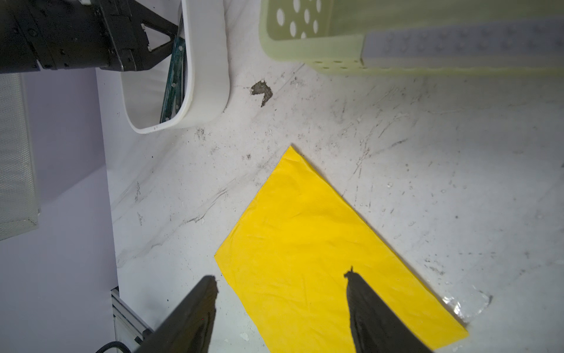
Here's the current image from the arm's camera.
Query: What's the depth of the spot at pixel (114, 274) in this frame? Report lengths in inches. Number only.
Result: 23.1
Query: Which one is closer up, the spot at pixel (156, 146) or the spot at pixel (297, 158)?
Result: spot at pixel (297, 158)
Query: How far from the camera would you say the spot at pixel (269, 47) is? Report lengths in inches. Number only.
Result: 4.7
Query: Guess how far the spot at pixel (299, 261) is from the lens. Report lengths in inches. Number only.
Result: 8.5
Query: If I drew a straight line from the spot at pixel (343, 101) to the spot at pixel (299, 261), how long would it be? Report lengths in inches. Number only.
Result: 6.3
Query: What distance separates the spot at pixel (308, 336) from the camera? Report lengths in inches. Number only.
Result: 8.6
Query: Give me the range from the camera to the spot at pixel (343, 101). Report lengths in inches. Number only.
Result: 7.1
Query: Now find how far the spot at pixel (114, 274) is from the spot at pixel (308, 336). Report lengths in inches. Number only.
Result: 25.5
